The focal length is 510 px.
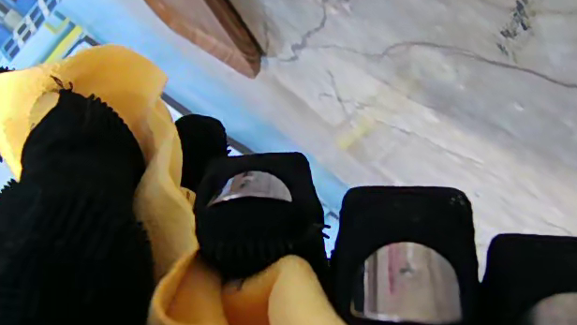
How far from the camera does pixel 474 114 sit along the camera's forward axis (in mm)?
203

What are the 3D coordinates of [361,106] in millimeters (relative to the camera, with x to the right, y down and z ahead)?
(43, -33, 304)

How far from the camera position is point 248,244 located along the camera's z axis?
0.09 metres

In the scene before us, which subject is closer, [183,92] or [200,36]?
[200,36]

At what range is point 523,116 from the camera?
17.6 centimetres

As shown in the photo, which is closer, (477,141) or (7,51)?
(477,141)

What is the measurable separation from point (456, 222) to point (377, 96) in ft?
0.61

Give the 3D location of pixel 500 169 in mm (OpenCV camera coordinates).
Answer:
(92, 3, 221)

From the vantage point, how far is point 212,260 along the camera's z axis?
0.09 m

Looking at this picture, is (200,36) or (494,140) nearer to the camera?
(494,140)

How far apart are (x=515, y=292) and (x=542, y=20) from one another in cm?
8.7

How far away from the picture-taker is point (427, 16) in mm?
176

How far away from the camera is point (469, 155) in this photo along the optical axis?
23.5 centimetres

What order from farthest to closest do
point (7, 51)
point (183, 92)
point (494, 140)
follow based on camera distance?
point (7, 51), point (183, 92), point (494, 140)

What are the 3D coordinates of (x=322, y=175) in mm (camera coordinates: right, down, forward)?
(36, 14, 532)

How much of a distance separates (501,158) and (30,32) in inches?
34.28

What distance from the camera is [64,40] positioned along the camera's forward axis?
2.795 feet

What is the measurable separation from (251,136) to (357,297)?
1.723ft

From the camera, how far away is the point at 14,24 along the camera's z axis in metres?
0.88

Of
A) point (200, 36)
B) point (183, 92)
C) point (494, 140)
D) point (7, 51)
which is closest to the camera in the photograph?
point (494, 140)

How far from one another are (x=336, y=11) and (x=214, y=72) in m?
0.42

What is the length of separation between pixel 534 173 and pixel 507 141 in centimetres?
1.7

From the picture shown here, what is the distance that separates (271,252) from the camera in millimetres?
87
